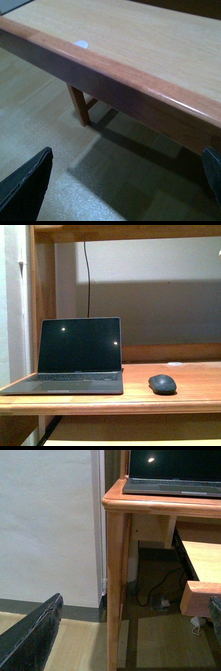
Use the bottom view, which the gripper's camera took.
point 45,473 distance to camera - 63 centimeters.
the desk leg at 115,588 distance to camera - 49 centimeters.
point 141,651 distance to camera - 84 centimeters.
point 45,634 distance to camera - 8 centimeters.
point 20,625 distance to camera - 7 centimeters.
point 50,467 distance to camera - 62 centimeters.
